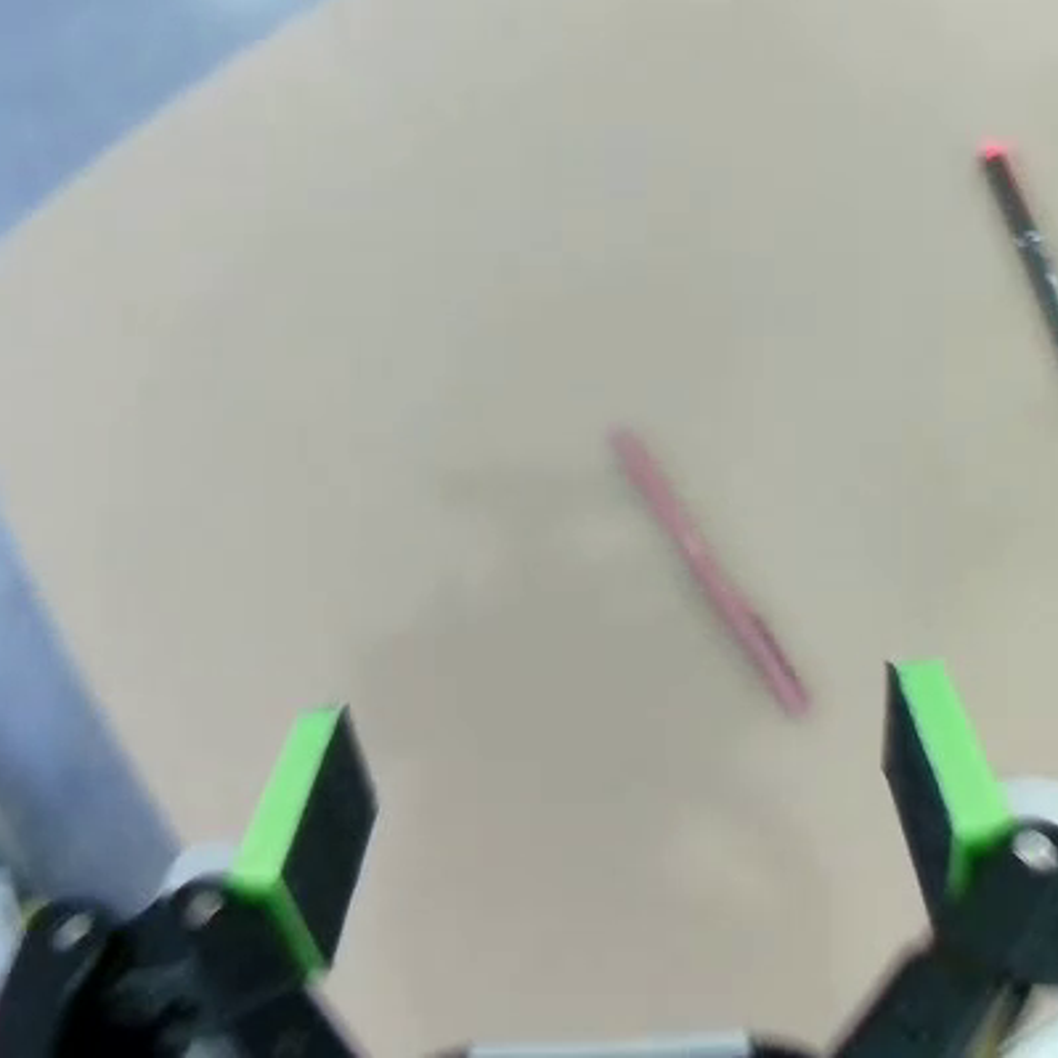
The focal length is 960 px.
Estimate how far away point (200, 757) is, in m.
0.39
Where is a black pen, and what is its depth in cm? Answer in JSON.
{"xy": [995, 163], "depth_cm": 40.5}
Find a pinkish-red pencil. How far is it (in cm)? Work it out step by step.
Location: (743, 621)
Opposite edges: (614, 430), (804, 711)
Apparent span = √((804 - 614)² + (711 - 430)²) = 339 px
True span ≈ 14.3 cm
Depth = focal length × true span / apparent span = 960 × 14.3 / 339 = 40.5 cm
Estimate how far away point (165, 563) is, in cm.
40.4
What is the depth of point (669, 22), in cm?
42.5
